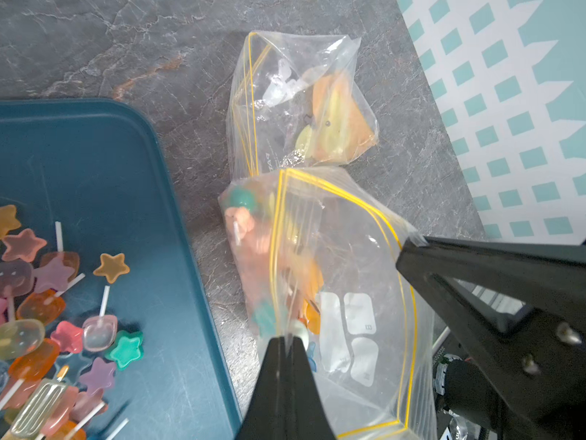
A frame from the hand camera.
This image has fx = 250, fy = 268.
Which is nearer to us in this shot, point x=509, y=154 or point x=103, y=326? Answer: point x=103, y=326
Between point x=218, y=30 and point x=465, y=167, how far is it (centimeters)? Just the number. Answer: 52.4
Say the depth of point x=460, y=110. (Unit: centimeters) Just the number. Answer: 49.8
